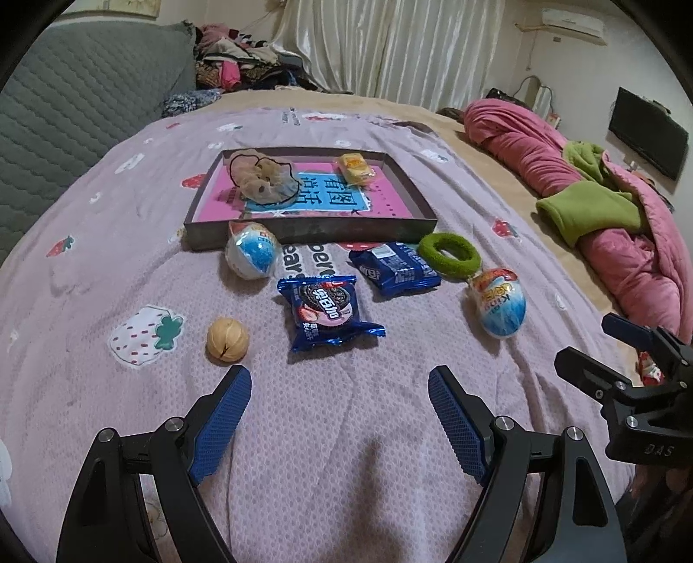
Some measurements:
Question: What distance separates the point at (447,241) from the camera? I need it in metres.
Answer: 0.313 metres.

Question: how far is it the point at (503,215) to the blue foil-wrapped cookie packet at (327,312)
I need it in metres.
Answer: 0.429 metres.

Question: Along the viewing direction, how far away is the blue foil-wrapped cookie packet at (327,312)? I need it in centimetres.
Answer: 20.2 centimetres.

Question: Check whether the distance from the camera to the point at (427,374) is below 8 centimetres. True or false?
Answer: False.

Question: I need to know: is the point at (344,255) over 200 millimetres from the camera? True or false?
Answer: True.

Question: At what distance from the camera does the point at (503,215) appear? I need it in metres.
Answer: 0.431 metres.

